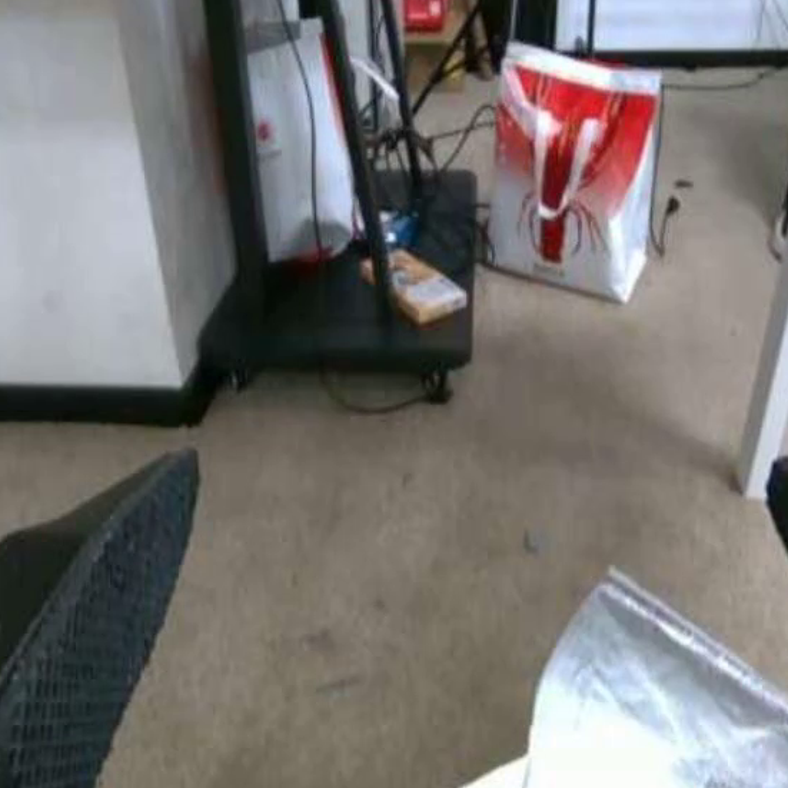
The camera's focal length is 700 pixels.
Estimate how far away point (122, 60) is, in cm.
81.7
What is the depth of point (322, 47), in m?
1.04
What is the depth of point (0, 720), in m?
0.07
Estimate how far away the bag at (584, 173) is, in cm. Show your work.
Actual span ≈ 27.9 cm
Edges: (496, 165), (653, 180)
Apparent span = √((653 - 496)² + (180 - 165)²) = 158 px
Depth = focal length · actual span / apparent span = 700 · 27.9 / 158 = 123.6 cm
